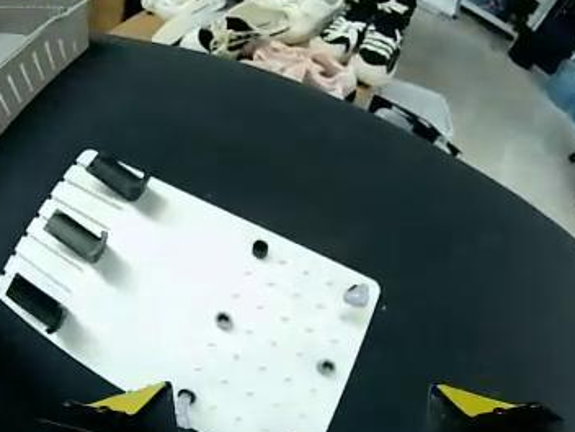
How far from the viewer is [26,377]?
0.197 m

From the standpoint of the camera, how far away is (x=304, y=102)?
362 millimetres

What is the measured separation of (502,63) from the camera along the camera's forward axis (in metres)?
2.040

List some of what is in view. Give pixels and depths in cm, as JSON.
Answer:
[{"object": "earbud", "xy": [355, 293], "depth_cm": 22.6}]

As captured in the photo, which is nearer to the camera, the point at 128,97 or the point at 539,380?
the point at 539,380

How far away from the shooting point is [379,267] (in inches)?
11.14

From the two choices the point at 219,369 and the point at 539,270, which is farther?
the point at 539,270

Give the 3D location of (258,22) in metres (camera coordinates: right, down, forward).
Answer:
(-0.068, -0.446, 0.700)

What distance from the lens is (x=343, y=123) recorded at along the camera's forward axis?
0.355m

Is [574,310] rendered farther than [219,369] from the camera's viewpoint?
Yes

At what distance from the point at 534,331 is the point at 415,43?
2090mm

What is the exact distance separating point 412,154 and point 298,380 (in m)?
0.256

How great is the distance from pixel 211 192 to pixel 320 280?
0.121 metres

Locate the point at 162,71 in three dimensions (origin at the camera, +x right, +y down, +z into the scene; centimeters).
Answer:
(-14.7, -17.4, 36.4)

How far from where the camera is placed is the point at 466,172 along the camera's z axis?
0.353 m

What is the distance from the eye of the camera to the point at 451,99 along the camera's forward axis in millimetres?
1655

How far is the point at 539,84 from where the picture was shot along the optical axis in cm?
205.5

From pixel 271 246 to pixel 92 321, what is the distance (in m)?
0.153
